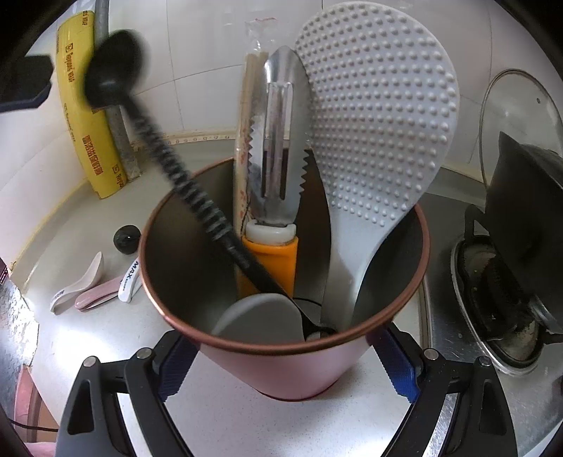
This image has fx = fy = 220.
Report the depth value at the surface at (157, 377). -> 6.6 centimeters
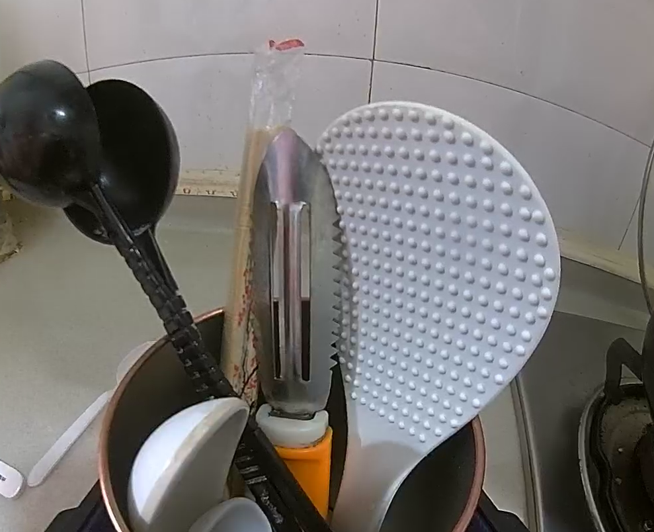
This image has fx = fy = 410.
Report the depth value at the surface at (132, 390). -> 9.0 centimeters
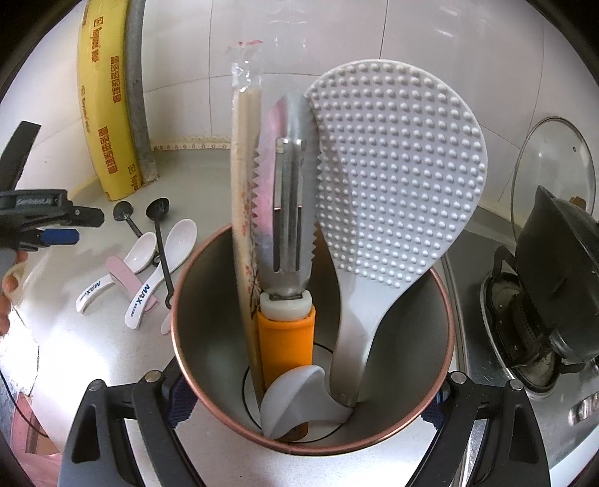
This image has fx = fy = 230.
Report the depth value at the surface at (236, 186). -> 6.8 centimeters
